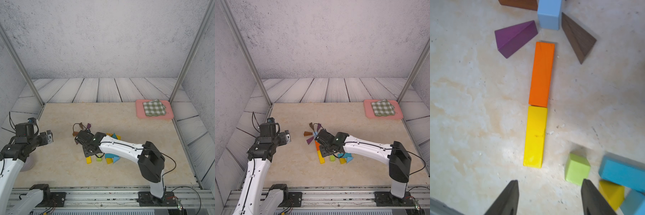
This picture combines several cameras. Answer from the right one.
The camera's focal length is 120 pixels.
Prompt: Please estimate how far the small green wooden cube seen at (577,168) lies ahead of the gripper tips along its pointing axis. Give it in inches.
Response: The small green wooden cube seen at (577,168): 2.2 inches.

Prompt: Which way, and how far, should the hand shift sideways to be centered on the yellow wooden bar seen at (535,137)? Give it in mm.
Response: Approximately 26 millimeters to the left.

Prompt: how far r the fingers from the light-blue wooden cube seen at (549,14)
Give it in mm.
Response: It measures 188 millimeters.

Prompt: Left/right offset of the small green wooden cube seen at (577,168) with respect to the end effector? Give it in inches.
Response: From here, 1.4 inches to the right.

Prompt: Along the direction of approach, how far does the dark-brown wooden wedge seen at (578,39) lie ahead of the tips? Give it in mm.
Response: 123 millimeters along the approach axis.

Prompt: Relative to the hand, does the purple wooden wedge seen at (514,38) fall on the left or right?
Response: My answer: left.

